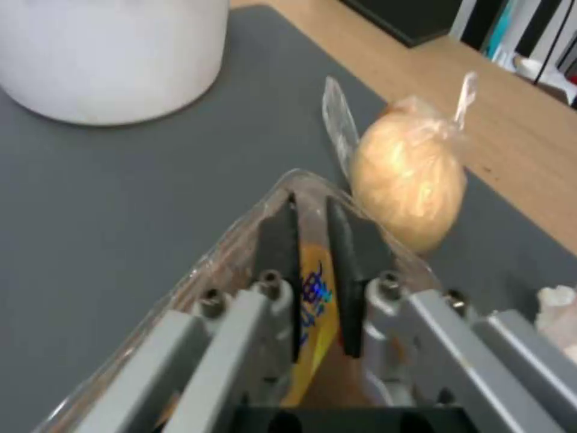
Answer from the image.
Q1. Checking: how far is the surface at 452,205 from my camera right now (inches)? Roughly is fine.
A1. 7in

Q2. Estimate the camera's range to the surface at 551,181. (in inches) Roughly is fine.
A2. 11in

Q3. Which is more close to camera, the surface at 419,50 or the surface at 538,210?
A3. the surface at 538,210

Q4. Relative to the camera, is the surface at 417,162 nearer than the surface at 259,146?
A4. yep

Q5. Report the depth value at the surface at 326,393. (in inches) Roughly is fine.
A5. 6in

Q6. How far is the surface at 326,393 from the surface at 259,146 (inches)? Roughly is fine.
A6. 6in

